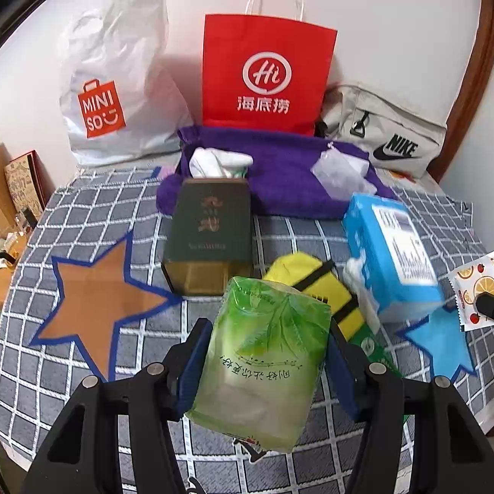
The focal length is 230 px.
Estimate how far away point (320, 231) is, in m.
0.31
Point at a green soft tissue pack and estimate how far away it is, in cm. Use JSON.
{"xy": [265, 357], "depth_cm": 9.5}
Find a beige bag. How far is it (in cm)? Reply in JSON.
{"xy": [387, 137], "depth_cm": 39.7}
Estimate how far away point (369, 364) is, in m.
0.08
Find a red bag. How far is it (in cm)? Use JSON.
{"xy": [265, 72], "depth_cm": 30.4}
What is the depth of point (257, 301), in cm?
10.8
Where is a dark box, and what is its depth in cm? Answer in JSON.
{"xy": [208, 227], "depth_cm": 20.3}
